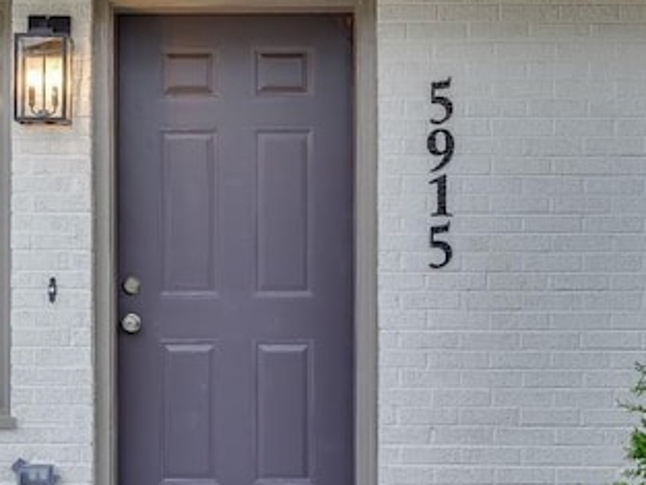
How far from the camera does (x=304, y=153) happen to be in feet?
10.7

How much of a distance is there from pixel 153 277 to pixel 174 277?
0.08 metres

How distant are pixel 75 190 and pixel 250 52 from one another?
0.84 meters

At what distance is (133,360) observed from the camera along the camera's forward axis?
10.5 feet

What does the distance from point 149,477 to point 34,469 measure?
44 cm

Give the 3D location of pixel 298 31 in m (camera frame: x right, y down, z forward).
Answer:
(-0.10, -0.79, 3.26)

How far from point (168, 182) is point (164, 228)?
17cm

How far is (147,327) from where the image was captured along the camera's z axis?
322cm

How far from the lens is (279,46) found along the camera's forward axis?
10.7 ft

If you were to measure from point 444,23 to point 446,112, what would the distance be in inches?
12.5

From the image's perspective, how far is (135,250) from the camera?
3.21 metres

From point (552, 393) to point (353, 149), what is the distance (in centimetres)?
113

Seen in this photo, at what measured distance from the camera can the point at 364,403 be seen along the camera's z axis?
3.17 metres

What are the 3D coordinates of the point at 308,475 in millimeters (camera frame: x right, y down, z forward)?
(-59, 886, 3271)

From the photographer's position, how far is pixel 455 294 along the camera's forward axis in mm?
3136

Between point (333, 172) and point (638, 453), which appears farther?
point (333, 172)

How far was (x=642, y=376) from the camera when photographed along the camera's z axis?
3177mm

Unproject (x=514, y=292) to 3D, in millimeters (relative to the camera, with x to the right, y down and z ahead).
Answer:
(679, 178, 3155)

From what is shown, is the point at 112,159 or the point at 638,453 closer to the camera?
the point at 638,453

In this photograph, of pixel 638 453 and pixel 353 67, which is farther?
pixel 353 67

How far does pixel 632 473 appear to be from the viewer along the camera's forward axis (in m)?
2.62
